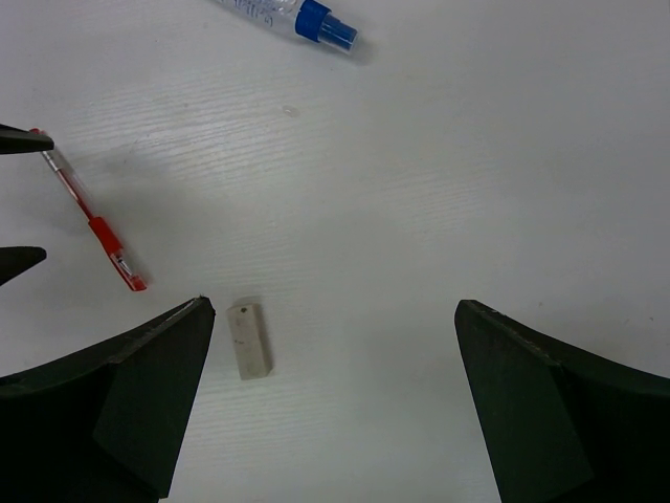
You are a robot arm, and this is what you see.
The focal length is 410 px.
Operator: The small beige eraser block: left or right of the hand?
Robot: Left
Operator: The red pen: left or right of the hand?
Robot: Left
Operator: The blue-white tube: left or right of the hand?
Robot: Left
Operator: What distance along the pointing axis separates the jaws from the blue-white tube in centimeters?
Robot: About 20.0 centimeters
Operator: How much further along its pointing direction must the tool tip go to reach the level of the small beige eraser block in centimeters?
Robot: About 7.3 centimeters
